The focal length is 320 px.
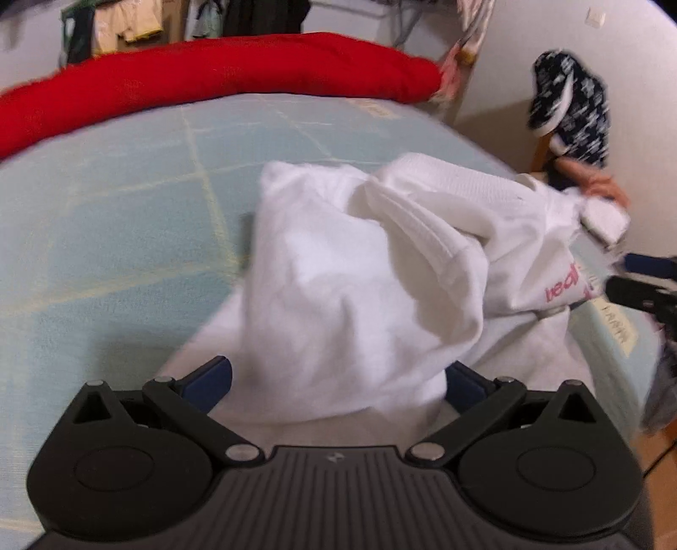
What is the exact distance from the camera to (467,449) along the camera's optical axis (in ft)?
0.200

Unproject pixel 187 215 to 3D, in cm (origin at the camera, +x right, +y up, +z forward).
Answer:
(-12.3, 5.9, 23.8)

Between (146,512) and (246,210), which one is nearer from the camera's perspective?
(146,512)

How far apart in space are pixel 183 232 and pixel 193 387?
0.525 ft

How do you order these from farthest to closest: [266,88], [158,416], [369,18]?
[369,18], [266,88], [158,416]

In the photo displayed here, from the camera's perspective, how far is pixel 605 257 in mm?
402

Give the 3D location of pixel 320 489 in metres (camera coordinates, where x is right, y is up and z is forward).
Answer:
(-0.003, -0.037, 0.049)

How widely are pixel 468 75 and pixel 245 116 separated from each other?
1.594 m

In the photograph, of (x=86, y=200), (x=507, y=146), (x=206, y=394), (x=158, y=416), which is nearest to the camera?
(x=158, y=416)

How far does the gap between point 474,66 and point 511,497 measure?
1.976 m

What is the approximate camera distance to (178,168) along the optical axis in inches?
11.57

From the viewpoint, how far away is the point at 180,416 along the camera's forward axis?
0.228 ft

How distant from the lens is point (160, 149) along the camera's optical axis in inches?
12.76

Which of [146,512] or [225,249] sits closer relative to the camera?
[146,512]

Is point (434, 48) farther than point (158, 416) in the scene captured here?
Yes

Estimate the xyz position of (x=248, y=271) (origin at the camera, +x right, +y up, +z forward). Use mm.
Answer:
(-57, 9, 203)

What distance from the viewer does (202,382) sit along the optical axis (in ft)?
0.347

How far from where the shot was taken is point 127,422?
61mm

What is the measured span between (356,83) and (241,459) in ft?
2.598

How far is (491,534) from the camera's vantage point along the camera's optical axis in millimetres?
35

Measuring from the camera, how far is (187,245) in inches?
8.36

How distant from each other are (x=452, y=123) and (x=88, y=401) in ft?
6.764

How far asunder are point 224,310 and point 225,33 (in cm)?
148.1
